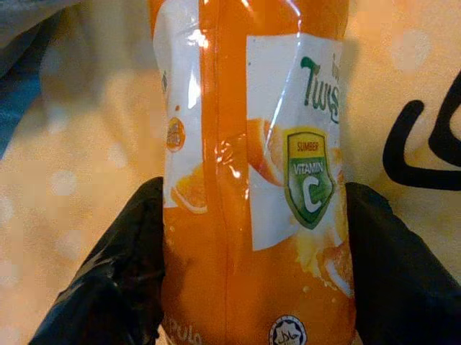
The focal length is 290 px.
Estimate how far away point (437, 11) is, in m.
0.089
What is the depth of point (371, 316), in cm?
6.8
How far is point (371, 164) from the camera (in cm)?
9.7
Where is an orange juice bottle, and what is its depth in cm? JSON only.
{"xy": [258, 253], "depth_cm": 6.4}
